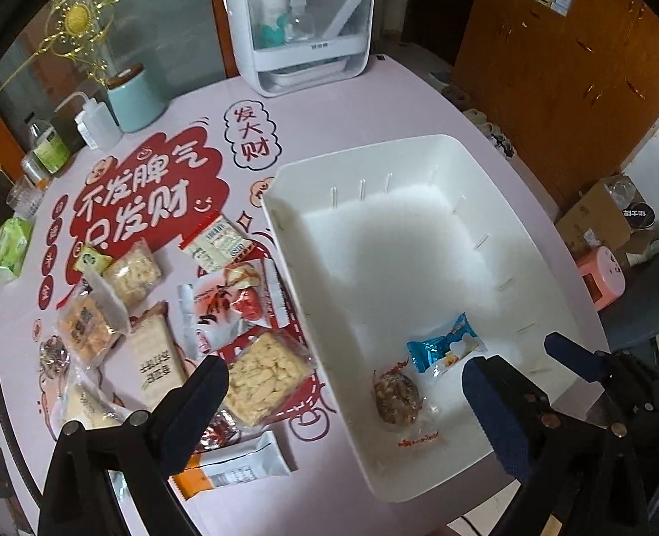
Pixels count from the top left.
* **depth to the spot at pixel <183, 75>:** 0.504 m
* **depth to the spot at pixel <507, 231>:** 0.270 m
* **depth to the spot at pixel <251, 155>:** 0.404 m
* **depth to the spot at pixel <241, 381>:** 0.241 m
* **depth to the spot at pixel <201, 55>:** 0.480 m
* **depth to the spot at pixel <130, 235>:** 0.344 m
